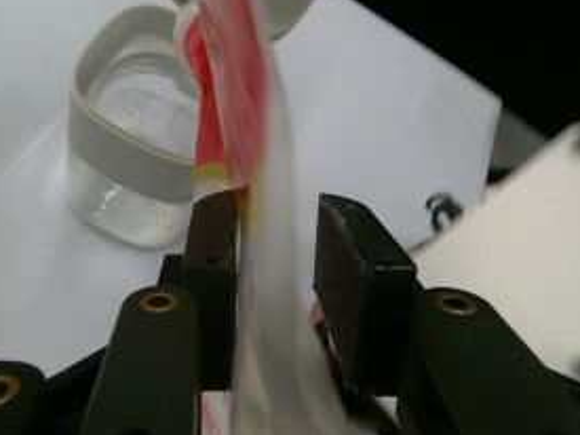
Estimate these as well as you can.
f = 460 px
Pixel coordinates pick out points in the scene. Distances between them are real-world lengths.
**Can you estimate how far the point at 357,353 is from the point at 72,284?**
roughly 20.1 cm

**Which is further into the scene, the point at 313,201 or the point at 471,345?**
the point at 313,201

**I need the actual distance from the point at 471,345 to the point at 559,87, not the on-screen one.**
roughly 150.0 cm

**Work out how far the point at 167,112 is from the camera's viewpoint.**
roughly 29.1 cm

**Work out how far the point at 374,155 is from the camera's viewpoint.**
roughly 37.5 cm

**the point at 357,353 or the point at 72,284 nearer to camera**
the point at 357,353

**Does the point at 559,87 lie beyond 300 cm of the camera? (Y/N)**
N

